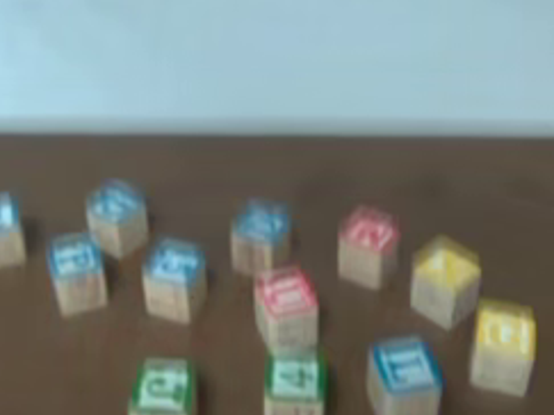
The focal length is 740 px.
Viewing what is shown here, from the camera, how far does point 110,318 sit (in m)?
0.464

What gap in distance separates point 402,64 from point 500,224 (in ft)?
0.519

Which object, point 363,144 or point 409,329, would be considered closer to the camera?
point 409,329

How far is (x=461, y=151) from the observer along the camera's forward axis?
24.73 inches

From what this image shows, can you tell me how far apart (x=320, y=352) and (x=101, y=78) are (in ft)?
1.049

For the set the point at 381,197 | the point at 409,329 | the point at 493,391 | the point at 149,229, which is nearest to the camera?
the point at 493,391

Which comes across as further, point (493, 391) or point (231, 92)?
point (231, 92)

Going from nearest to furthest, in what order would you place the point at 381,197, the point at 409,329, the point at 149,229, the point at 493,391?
the point at 493,391 → the point at 409,329 → the point at 149,229 → the point at 381,197

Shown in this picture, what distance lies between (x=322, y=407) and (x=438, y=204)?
235mm

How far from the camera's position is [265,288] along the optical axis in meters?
0.440

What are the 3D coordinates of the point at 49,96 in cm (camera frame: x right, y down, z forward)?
(-19.8, -9.7, 63.5)

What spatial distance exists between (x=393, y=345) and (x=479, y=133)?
0.272 m

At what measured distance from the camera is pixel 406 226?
21.30 inches

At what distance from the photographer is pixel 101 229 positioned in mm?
504

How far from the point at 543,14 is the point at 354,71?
15.6 cm

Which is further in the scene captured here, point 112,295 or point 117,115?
point 117,115

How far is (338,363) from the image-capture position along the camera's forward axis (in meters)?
0.436

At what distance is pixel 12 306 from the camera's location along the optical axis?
47.1 centimetres

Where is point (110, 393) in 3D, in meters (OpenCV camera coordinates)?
(-0.093, 0.103, 0.416)

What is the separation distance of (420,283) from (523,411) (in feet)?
0.305

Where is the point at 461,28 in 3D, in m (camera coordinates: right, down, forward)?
(0.149, -0.145, 0.594)

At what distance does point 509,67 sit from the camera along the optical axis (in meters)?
0.612

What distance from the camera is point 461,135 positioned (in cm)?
64.9
